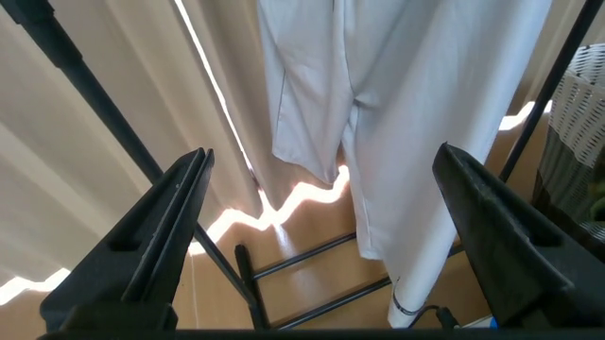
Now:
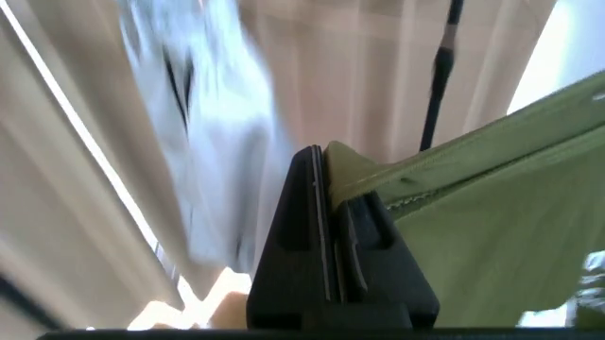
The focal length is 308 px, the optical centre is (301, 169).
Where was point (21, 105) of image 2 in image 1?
out of view
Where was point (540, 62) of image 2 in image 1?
out of view
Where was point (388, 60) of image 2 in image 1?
out of view
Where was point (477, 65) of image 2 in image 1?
out of view
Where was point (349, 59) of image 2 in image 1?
out of view
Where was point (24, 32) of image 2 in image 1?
out of view
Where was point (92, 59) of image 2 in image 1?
out of view
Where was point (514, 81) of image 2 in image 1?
out of view
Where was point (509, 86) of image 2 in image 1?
out of view
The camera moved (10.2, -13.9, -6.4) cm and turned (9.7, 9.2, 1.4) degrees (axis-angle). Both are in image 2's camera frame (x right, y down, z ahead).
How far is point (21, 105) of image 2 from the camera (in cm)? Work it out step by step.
Same point in image 1: out of view, so can't triangulate
Depth ≈ 44.0 cm
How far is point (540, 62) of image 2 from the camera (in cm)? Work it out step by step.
Same point in image 1: out of view, so can't triangulate
Depth ≈ 94.7 cm
